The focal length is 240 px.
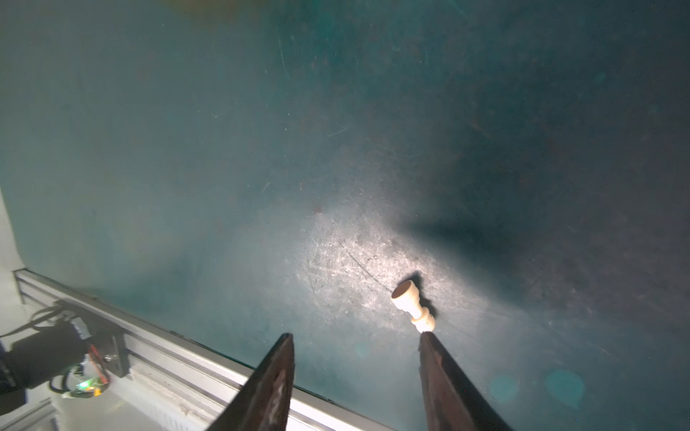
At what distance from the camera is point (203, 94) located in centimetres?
19.4

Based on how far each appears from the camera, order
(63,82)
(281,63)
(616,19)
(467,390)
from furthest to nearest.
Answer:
(63,82) > (281,63) > (616,19) > (467,390)

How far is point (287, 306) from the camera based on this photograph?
195 millimetres

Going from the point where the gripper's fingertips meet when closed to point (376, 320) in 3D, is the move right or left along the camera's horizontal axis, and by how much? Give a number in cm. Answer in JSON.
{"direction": "right", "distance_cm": 1.8}

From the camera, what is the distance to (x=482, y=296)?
13.3 centimetres

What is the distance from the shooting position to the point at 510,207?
4.73 inches

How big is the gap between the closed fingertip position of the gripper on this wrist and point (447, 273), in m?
0.073

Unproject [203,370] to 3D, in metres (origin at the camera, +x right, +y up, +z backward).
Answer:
(-0.158, -0.161, -0.263)

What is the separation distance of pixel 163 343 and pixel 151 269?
8.5 centimetres

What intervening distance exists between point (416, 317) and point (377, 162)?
0.287 ft

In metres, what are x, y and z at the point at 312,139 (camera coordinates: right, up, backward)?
(-0.023, 0.045, -0.160)

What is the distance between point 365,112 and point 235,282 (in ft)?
0.573

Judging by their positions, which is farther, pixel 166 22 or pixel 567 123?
pixel 166 22

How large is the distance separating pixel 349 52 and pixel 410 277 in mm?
130

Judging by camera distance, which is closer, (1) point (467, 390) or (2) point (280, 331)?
(1) point (467, 390)

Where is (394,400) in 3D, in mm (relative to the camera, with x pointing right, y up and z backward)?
(32, -122, -167)

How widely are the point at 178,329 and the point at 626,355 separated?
0.365 m

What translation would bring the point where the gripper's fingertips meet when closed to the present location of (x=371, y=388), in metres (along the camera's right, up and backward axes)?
(0.016, -0.068, -0.079)

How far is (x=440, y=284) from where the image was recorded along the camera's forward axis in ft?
0.462

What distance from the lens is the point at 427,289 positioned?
144 millimetres

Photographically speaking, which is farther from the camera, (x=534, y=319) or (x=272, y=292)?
(x=272, y=292)

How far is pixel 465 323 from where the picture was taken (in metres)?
0.139

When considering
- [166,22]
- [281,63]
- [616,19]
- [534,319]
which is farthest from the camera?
[166,22]

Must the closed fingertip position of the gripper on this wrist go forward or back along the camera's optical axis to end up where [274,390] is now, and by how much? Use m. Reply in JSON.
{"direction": "back", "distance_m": 0.021}

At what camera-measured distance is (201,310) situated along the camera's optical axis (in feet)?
0.810

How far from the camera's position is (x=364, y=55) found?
5.41 inches

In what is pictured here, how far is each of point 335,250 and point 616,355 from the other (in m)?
0.149
